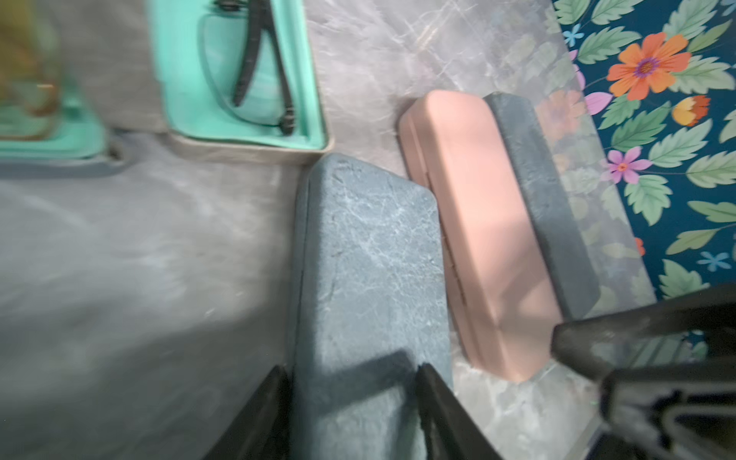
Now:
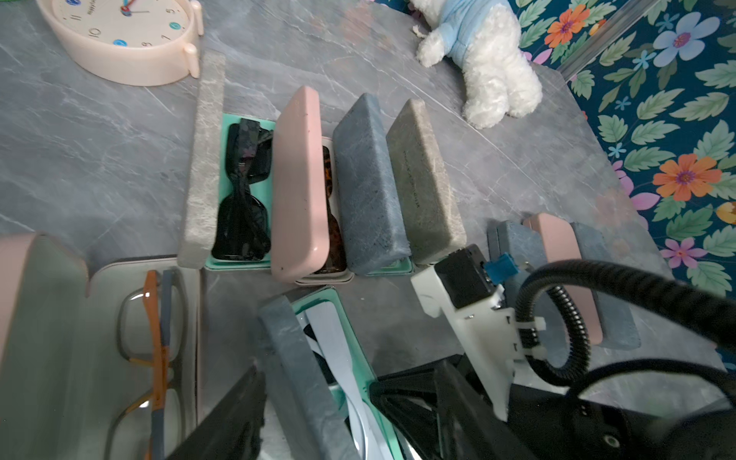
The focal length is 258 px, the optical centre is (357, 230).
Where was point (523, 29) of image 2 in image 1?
out of view
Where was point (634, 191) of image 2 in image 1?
[584, 91]
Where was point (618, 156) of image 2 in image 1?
[572, 45]
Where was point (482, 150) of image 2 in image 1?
out of view
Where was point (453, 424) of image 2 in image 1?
on the gripper
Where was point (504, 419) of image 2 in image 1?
on the gripper
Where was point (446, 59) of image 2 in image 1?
out of view
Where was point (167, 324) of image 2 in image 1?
out of view
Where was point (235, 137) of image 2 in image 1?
out of view
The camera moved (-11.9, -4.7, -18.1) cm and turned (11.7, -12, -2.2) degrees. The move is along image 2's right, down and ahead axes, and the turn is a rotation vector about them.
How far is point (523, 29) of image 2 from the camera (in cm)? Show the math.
Match in image 1: out of view, so can't triangulate
Depth by eye ~ 59.1 cm
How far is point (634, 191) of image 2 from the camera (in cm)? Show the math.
Match in image 1: (584, 91)
Lens distortion: small, but non-square pixels can throw off triangulation
Depth by eye ~ 60.0 cm
